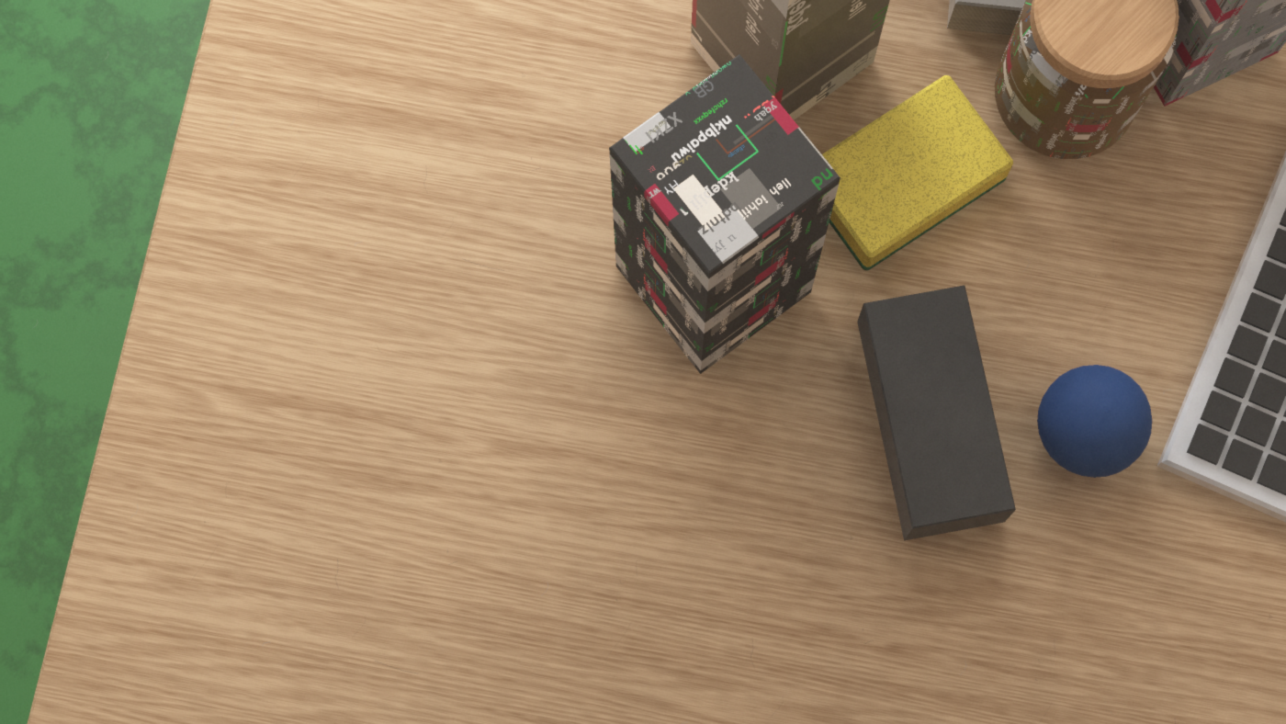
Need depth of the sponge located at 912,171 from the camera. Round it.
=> 46 inches
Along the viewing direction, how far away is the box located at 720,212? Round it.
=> 39 inches
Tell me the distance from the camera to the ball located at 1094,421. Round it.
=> 43 inches
